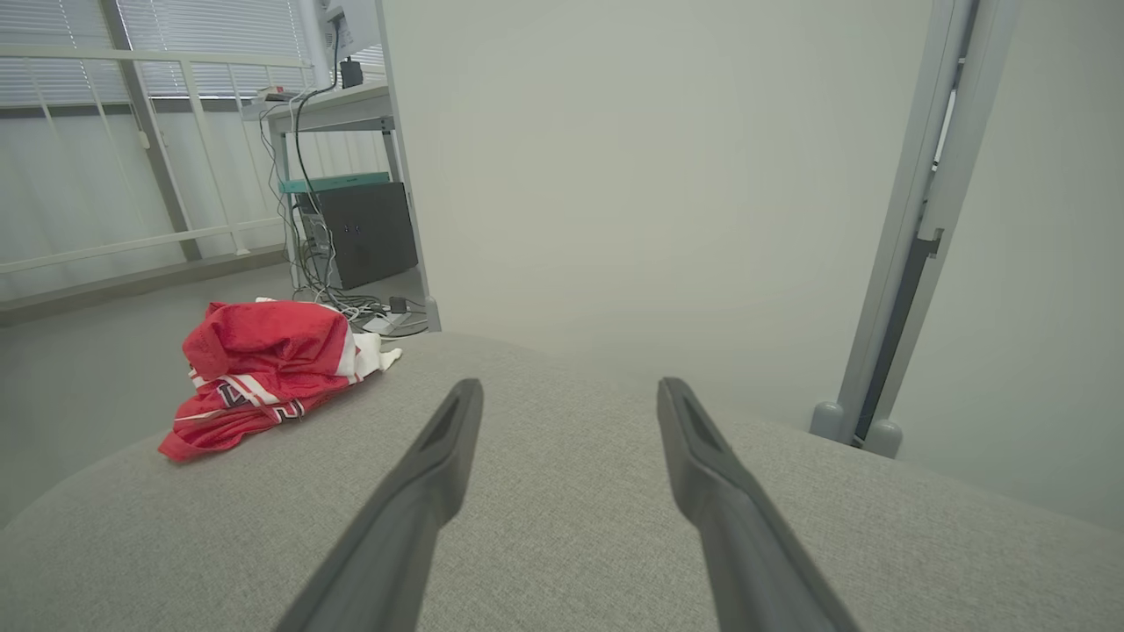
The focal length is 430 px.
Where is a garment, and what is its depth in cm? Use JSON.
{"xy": [275, 352], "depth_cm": 39.7}
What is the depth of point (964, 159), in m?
0.46
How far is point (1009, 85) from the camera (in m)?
0.42
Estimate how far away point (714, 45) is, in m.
0.58
